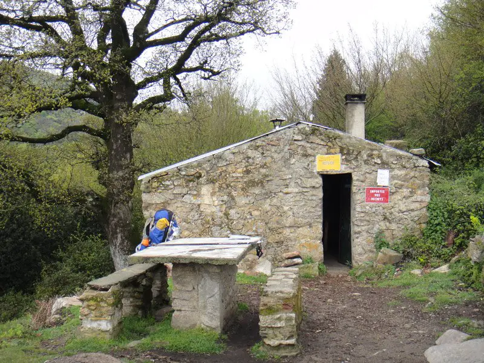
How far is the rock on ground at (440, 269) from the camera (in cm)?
880.5
